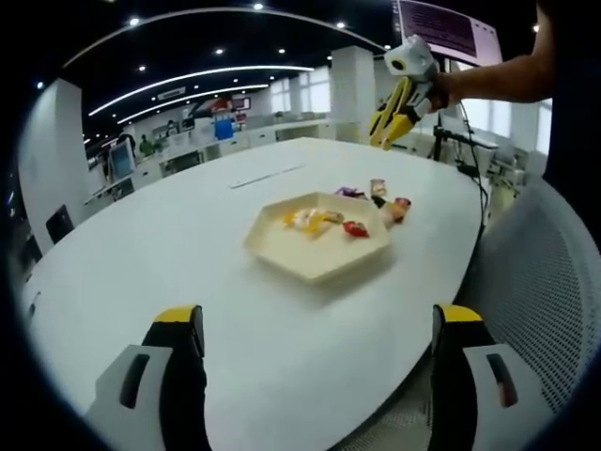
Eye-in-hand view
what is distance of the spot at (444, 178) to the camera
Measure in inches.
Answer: 21.5 in
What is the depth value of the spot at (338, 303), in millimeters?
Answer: 214 mm
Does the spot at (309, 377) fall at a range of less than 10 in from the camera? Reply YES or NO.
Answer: YES
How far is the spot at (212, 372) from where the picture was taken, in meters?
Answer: 0.138 m
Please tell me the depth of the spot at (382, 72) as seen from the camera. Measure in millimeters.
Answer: 3557 mm
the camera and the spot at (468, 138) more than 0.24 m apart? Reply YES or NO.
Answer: YES
